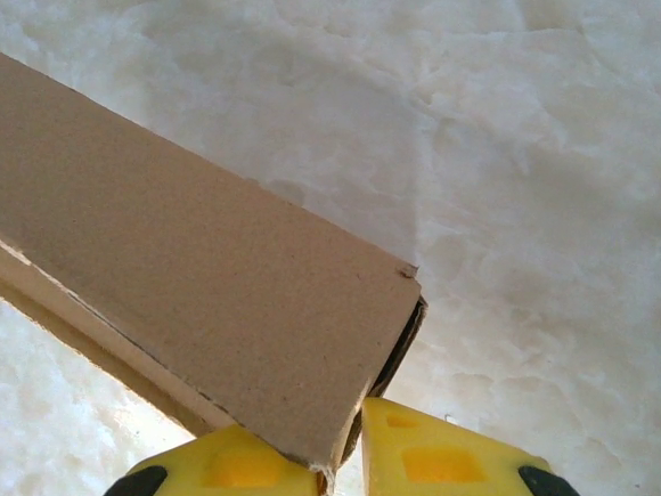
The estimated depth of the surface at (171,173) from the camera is 10.4 cm.
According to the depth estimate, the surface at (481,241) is 24.3 cm from the camera.
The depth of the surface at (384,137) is 26.5 cm.
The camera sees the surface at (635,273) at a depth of 22.7 cm.
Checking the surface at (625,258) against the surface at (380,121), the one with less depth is the surface at (625,258).
